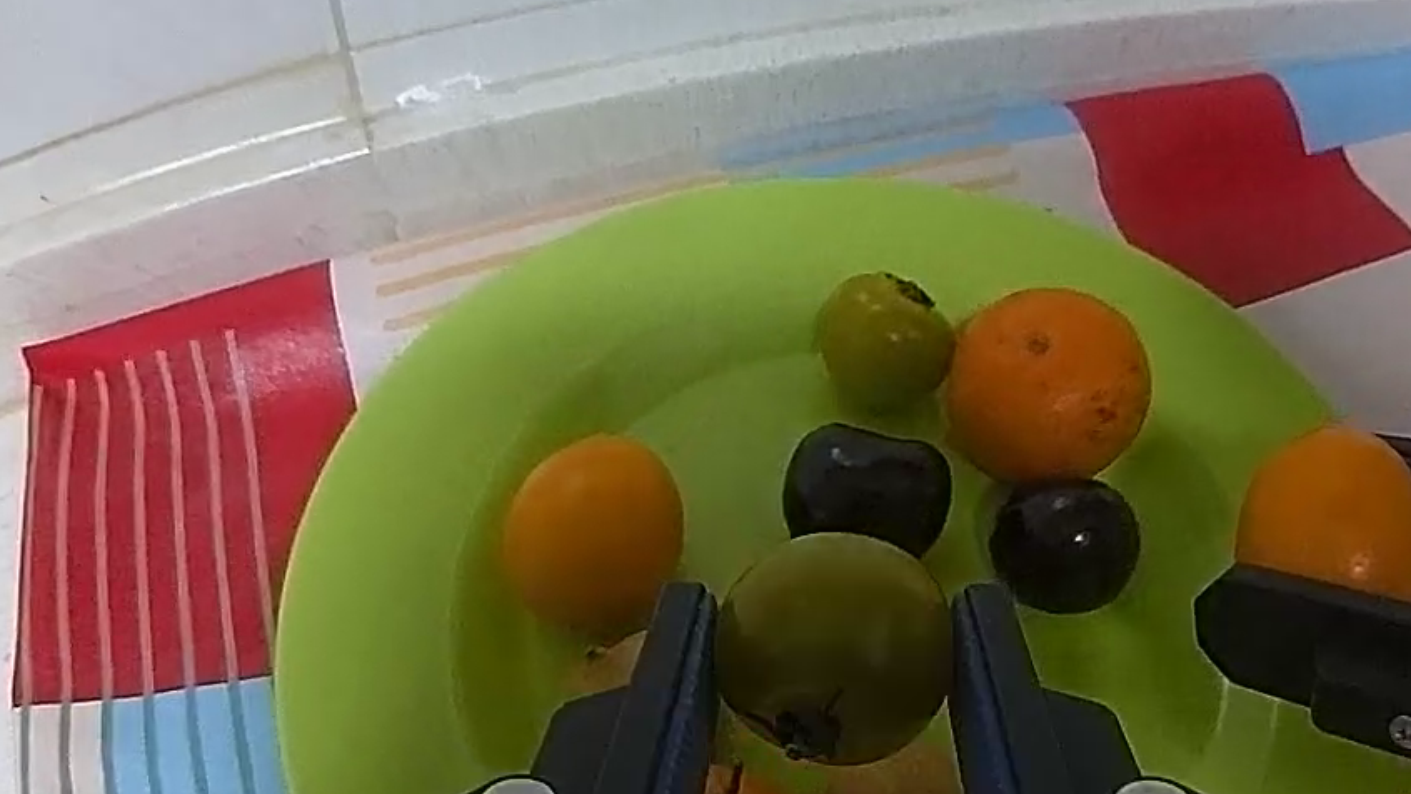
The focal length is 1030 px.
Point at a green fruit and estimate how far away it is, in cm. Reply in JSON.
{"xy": [829, 639], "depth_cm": 10.5}
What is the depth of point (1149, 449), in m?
0.21
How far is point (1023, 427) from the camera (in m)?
0.19
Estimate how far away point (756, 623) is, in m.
0.11
